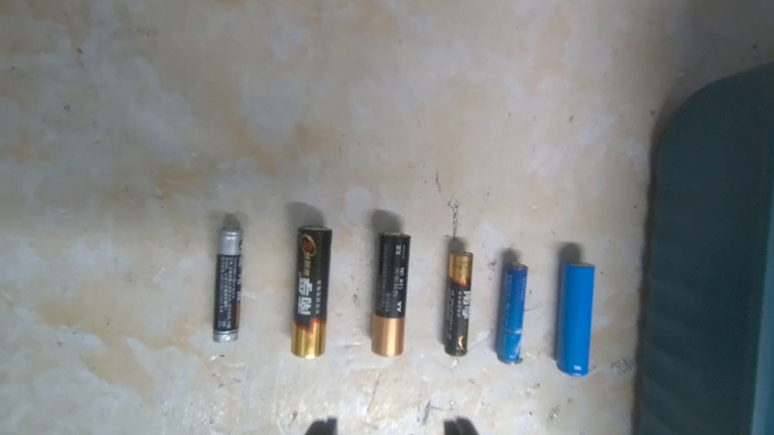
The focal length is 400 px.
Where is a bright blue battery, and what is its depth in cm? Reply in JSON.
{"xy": [576, 308], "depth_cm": 18.3}
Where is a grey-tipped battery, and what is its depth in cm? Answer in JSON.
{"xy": [226, 318], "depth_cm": 15.7}
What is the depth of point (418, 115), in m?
0.174
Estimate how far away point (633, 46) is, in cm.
19.1
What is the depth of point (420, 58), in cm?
17.3
